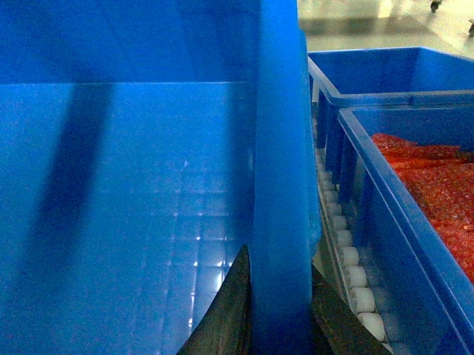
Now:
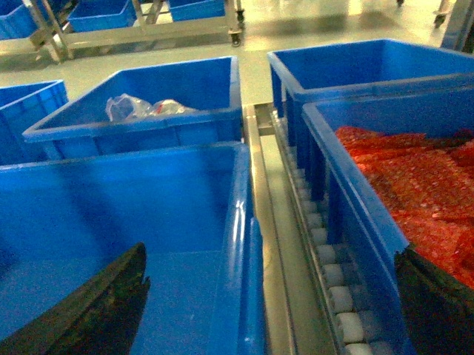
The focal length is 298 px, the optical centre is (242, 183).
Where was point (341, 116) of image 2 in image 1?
[376, 123]
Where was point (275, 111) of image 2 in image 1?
hidden
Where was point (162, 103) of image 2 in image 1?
hidden
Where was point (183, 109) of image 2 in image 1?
hidden
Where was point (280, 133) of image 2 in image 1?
hidden
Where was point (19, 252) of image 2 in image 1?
hidden
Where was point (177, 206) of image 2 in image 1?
hidden
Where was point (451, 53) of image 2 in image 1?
out of view
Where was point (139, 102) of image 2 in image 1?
hidden
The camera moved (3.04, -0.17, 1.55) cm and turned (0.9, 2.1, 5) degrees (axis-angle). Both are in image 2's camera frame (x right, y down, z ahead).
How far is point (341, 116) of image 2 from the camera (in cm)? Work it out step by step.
In image 1: (376, 123)
Lens distortion: small
With the camera's turn undone = (376, 123) rotated by (-0.9, -2.1, -5) degrees = (357, 118)
Parallax in x = 357 − 341 = 16 px
Pixels from centre = 357 − 242 = 115 px
Depth = (focal length × move right − pixels from centre × move ahead) ÷ parallax = (298 × 3.04 − 115 × 1.55) ÷ 16 = (905.92 − 178.25) ÷ 16 = 727.67 ÷ 16 = 45.5 cm
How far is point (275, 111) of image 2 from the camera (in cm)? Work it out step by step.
In image 1: hidden, so can't triangulate
Estimated depth ≈ 88.5 cm
